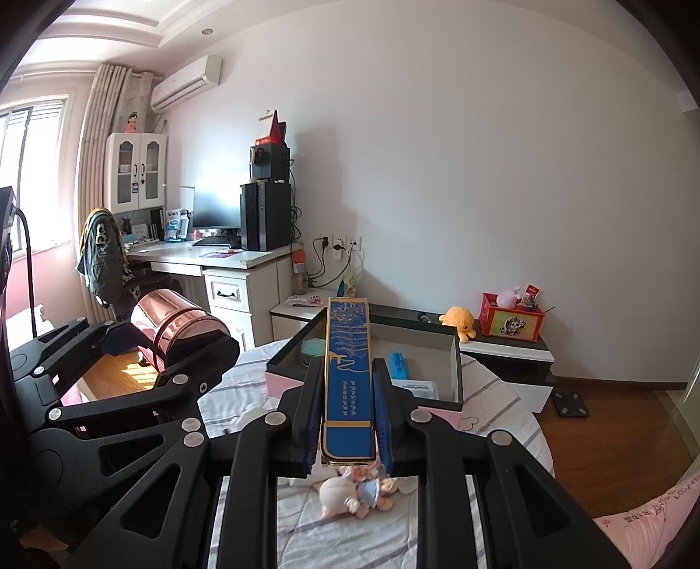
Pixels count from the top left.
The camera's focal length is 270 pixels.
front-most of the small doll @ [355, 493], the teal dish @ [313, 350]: The small doll
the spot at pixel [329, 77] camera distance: 125cm
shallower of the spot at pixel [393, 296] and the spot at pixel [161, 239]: The spot at pixel [393, 296]
